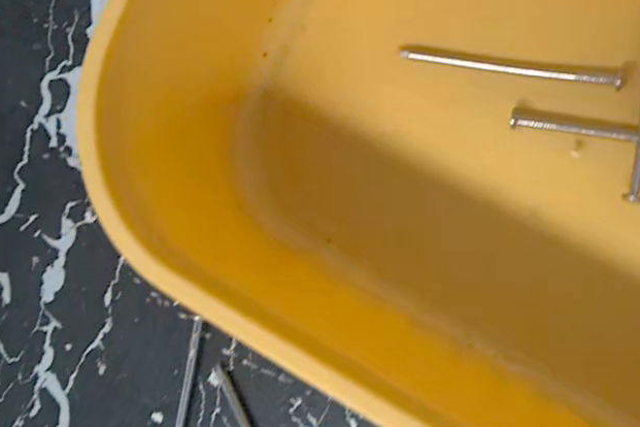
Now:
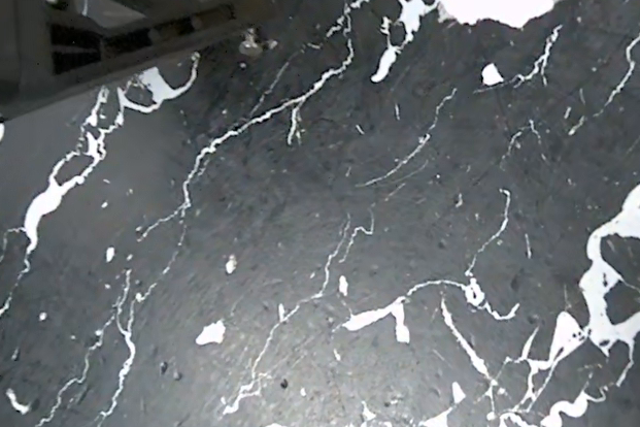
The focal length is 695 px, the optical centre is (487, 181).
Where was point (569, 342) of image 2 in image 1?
out of view
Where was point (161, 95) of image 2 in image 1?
out of view
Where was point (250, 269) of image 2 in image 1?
out of view
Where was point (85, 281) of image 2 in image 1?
out of view
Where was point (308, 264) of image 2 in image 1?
out of view
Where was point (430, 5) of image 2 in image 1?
out of view
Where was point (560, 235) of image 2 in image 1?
out of view
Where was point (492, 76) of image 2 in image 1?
out of view
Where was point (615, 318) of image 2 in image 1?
out of view
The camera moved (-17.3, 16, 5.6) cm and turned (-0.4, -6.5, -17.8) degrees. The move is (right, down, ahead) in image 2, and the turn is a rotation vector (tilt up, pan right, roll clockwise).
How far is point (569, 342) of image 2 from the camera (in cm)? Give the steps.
Same point in image 1: out of view, so can't triangulate
Depth ≈ 18.4 cm
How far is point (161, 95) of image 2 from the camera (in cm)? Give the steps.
Same point in image 1: out of view, so can't triangulate
Depth ≈ 22.4 cm
